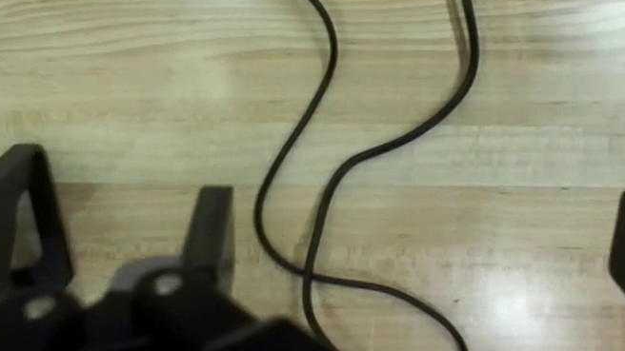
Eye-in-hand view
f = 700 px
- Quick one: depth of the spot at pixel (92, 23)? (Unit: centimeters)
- Around 28.4 centimeters
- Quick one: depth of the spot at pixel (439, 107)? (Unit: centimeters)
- Around 29.8 centimeters
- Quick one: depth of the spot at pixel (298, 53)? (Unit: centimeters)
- Around 29.1 centimeters
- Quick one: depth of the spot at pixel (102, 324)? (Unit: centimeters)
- Around 11.2 centimeters
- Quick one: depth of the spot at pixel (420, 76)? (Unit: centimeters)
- Around 29.5 centimeters
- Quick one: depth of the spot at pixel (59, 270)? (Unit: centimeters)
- Around 29.5 centimeters
